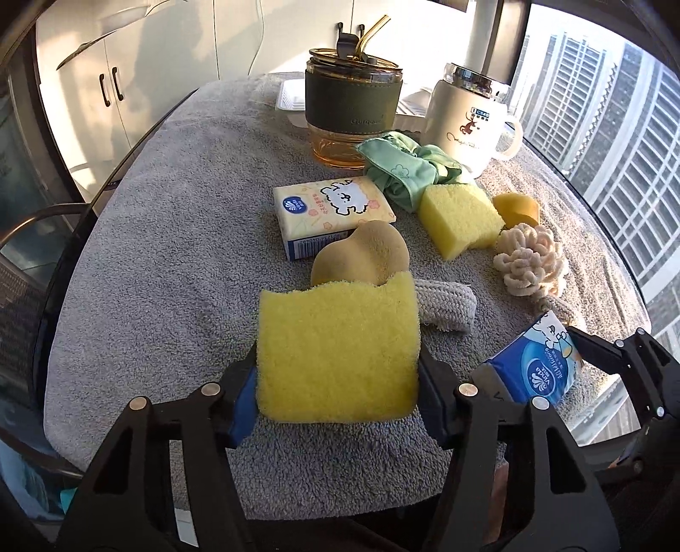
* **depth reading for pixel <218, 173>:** 23.1 centimeters
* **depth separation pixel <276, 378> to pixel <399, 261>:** 5.3 centimeters
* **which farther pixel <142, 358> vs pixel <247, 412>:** pixel <142, 358>
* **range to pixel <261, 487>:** 9.3 centimeters
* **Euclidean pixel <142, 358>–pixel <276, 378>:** 10.4 centimeters
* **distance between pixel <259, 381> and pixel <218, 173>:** 21.6 centimeters
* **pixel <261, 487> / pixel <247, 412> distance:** 6.0 centimeters
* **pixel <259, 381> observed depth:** 9.1 centimeters
